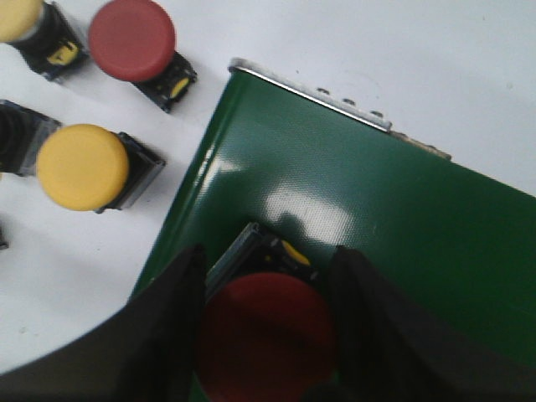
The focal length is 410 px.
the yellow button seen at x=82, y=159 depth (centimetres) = 18.0
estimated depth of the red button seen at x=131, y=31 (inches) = 7.2
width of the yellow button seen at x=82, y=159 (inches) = 1.5
